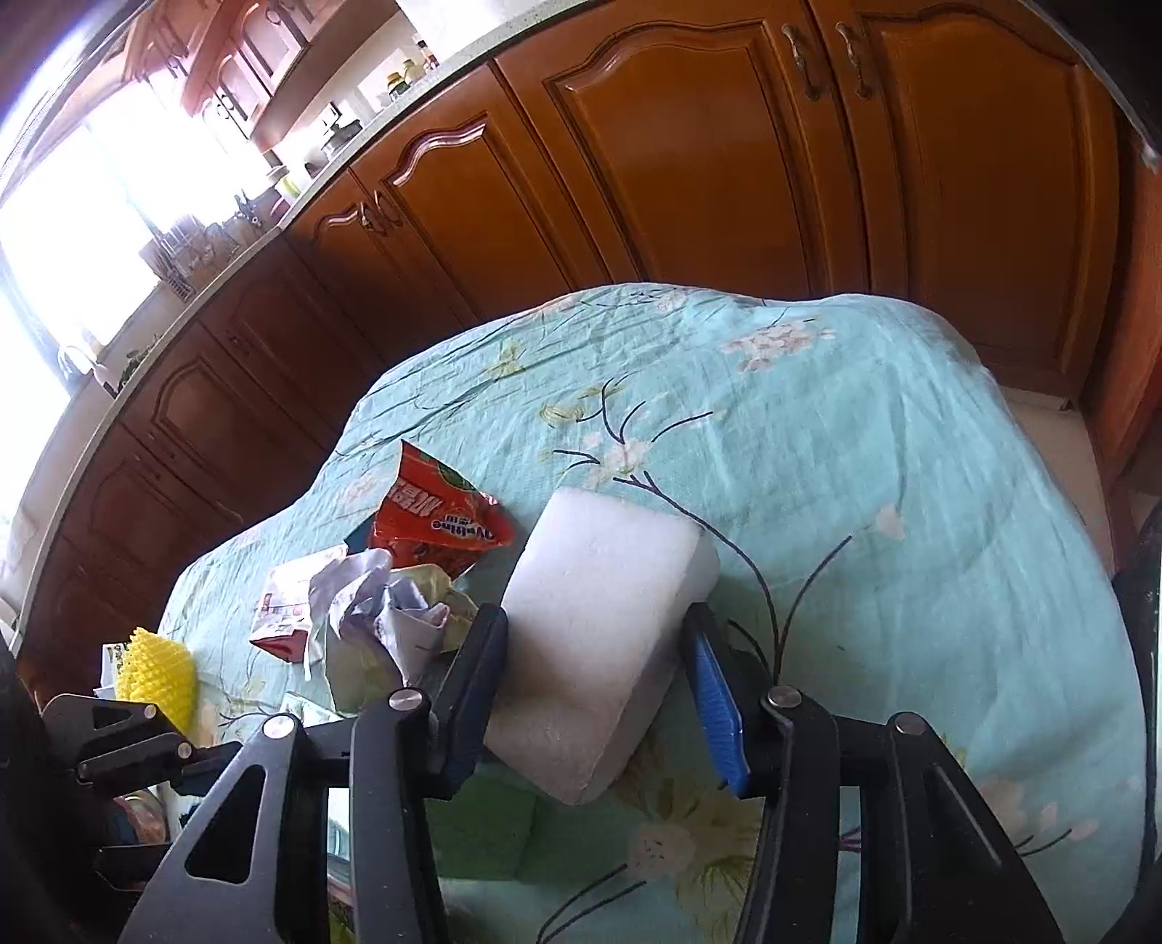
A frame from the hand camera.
After releasing the white foam block at pixel (607,578), which way in the camera image should the wrist move to get to the red wrapper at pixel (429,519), left or right? Answer: left
After rotating the image 180 degrees, is the red wrapper on the right or left of the white foam block at pixel (607,578)? Answer: right
